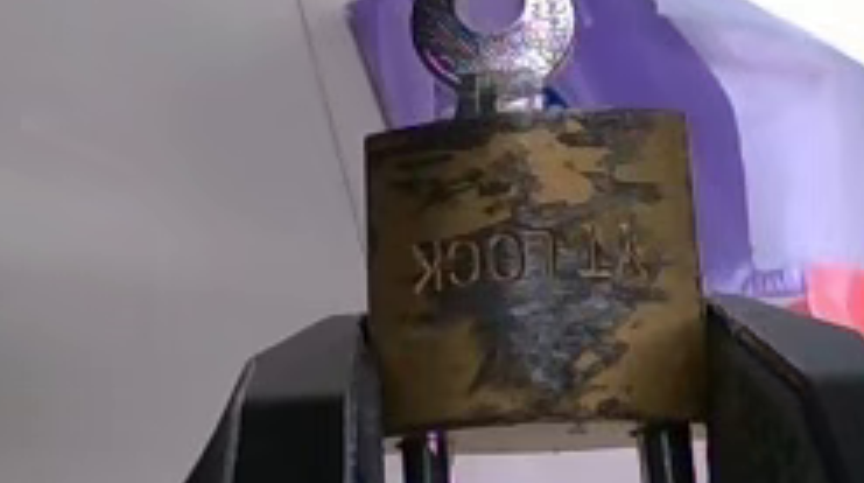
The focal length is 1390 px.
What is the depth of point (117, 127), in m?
0.298
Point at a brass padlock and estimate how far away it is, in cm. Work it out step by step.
Pixel: (533, 243)
Edge pixels: (369, 329), (704, 329)
Apparent span = 704 - 369 = 335 px
Real span ≈ 2.4 cm
Distance = focal length × real span / apparent span = 1390 × 2.4 / 335 = 10.0 cm
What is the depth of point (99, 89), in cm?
29.9
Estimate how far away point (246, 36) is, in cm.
35.2
